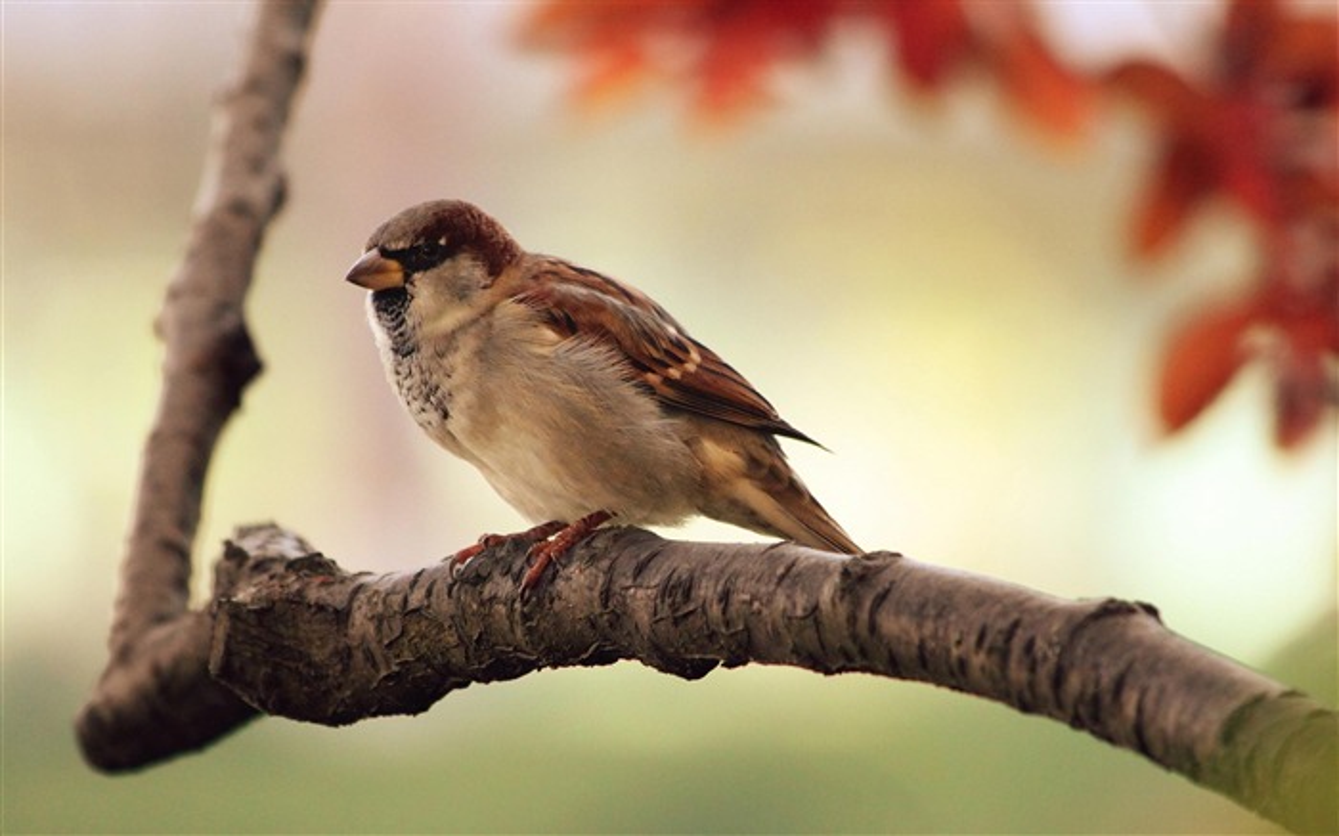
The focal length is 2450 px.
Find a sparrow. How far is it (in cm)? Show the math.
Position in the image: (572, 389)
Opposite edges: (358, 259), (856, 553)
Apparent size = sqrt((856 - 358)**2 + (553 - 259)**2) = 578 px
Actual size ~ 14.9 cm
Distance from the camera = focal length * actual size / apparent size = 2450 * 14.9 / 578 = 63.2 cm
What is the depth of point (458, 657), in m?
0.533
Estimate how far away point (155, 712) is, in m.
0.573
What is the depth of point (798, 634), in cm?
46.2
